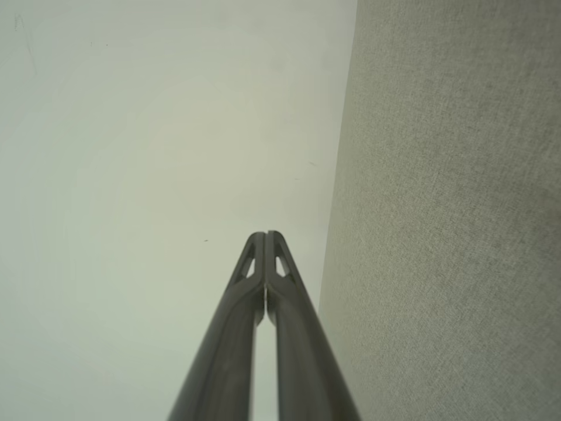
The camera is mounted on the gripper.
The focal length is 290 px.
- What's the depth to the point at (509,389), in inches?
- 6 in
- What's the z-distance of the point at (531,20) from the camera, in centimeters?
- 13 cm
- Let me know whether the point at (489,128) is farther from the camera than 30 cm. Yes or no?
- no
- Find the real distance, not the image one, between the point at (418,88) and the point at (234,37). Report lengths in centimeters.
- 38 cm
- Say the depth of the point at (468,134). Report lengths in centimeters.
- 17 cm
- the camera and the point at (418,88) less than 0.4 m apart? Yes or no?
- yes
